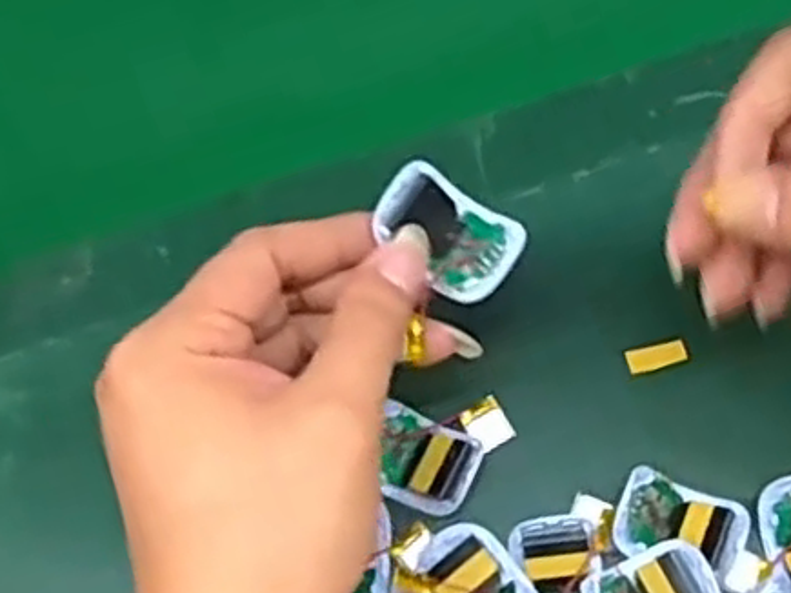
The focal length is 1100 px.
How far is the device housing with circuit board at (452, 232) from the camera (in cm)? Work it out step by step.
Opposite edges: (381, 195), (507, 277)
Real size ≈ 4.5 cm
Apparent size = sqrt((507 - 381)^2 + (277 - 195)^2) = 150 px
Distance = focal length * real size / apparent size = 1100 * 4.5 / 150 = 33.0 cm
